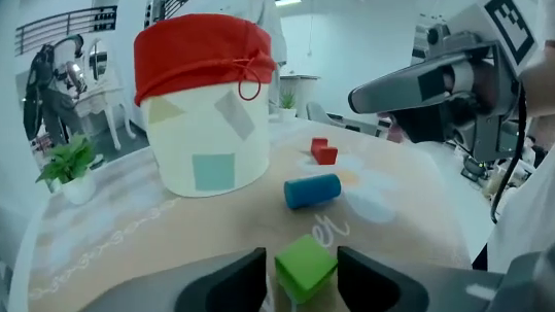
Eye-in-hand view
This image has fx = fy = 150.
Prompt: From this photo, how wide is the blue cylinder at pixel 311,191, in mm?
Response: Around 29 millimeters.

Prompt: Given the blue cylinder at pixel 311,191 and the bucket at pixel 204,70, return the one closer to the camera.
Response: The bucket.

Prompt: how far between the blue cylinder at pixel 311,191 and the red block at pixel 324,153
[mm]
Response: Around 112 millimeters.

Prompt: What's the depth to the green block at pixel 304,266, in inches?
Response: Around 3.4 inches.

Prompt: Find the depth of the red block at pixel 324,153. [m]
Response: Around 0.261 meters.

